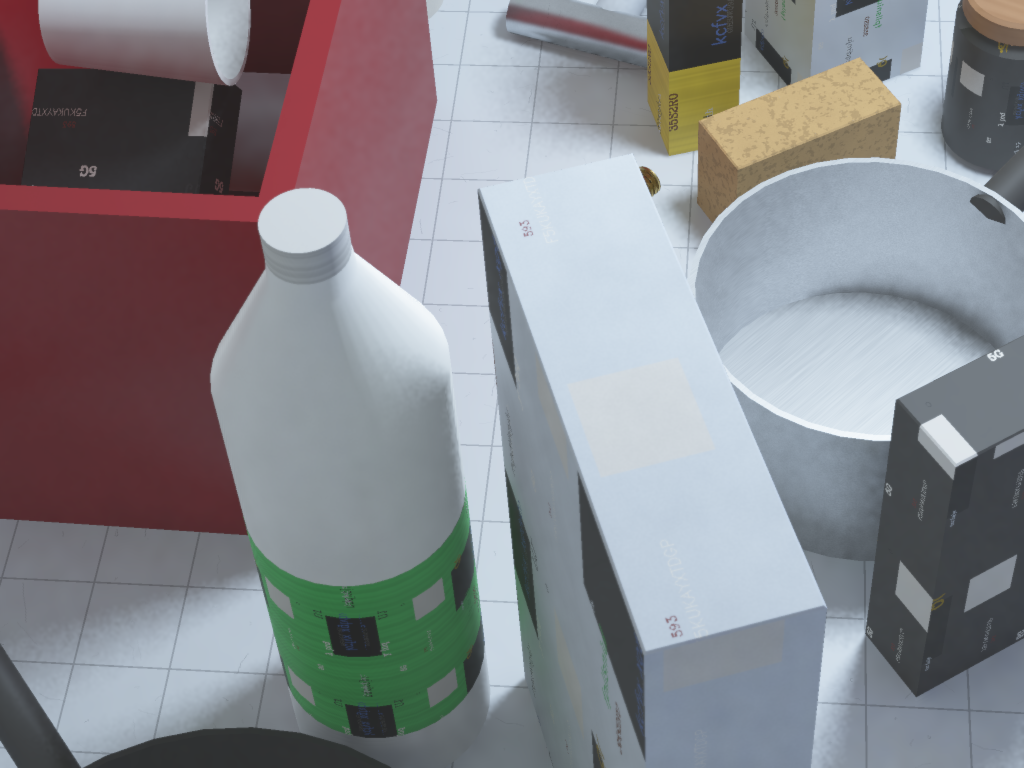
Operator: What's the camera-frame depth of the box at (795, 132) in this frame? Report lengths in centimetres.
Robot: 110.0 centimeters
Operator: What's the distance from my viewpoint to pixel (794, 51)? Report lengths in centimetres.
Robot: 118.3 centimeters
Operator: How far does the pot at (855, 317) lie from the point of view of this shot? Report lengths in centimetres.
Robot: 109.7 centimeters
